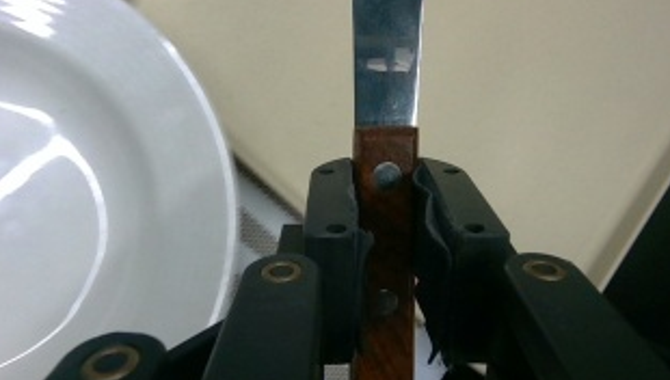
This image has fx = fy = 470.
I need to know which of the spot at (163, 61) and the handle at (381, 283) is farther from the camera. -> Probably the spot at (163, 61).
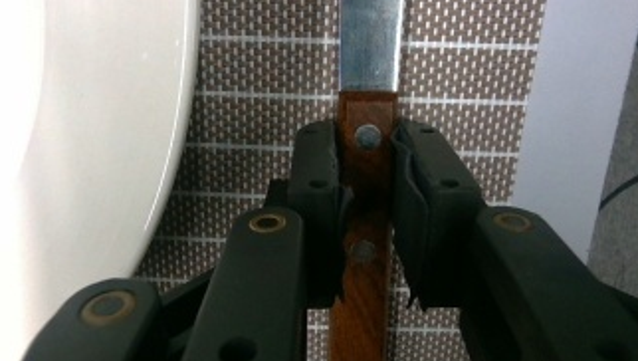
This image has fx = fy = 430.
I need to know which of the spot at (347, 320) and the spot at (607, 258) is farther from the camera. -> Probably the spot at (607, 258).
